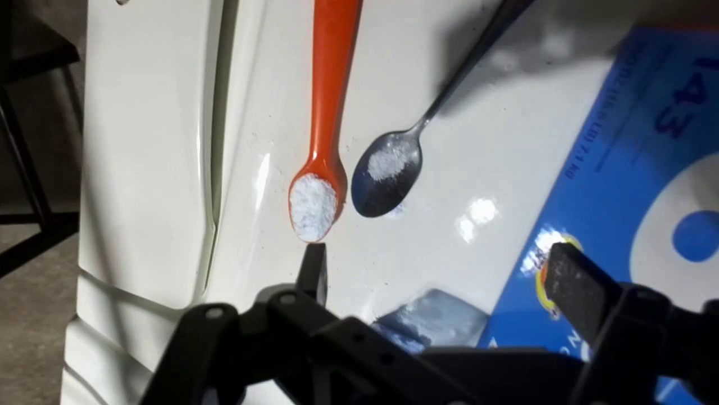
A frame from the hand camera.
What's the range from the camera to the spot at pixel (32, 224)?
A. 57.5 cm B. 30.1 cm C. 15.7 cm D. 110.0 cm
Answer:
D
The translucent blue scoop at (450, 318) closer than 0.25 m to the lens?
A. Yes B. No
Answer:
B
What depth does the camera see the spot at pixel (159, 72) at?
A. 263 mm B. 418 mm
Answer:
A
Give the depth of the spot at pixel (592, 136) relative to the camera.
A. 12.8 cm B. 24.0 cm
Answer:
B
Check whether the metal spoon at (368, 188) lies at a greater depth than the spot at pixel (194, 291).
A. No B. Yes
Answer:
A
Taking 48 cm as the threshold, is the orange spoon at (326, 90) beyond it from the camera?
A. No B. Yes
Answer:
A
